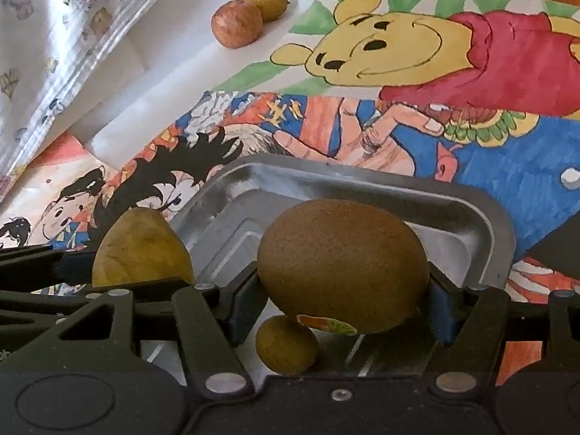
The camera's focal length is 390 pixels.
Question: Suppose the image is cut in two down the middle and only the left piece is saved. Is the part of the metal tray @ column 464, row 229 in the saved piece?
a) yes
b) no
Answer: b

Question: If I tell someone to run a cable straight from the camera to one object, which needs more cable, the small yellow fruit @ column 271, row 1 or the brown kiwi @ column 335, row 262?
a) the small yellow fruit
b) the brown kiwi
Answer: a

Question: Using a camera frame where z increases straight out from the lens, is the z value of the small yellow fruit @ column 271, row 1 larger than that of the brown kiwi?
a) no
b) yes
Answer: b

